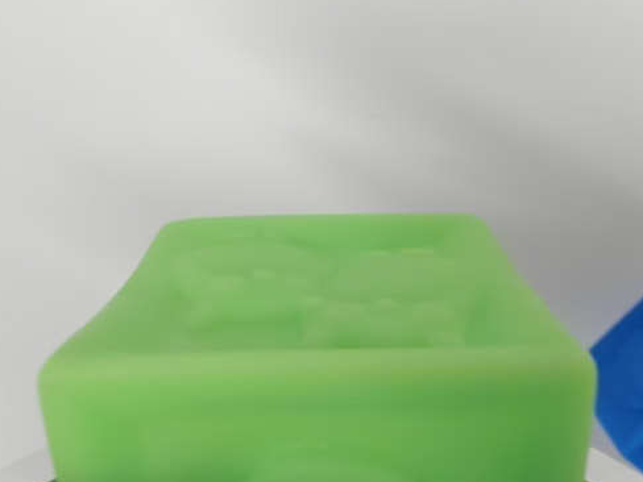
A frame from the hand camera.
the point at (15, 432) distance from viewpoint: 280 mm
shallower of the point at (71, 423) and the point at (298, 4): the point at (71, 423)
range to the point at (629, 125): 235 mm
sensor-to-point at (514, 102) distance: 234 mm
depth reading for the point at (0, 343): 267 mm
